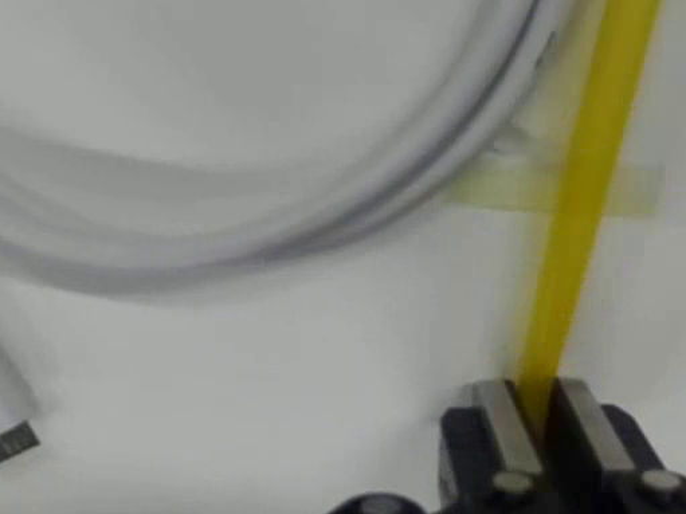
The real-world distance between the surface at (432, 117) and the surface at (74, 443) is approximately 8.6 cm.
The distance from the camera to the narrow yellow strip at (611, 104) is 14.7 cm.
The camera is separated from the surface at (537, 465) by 13.2 cm.
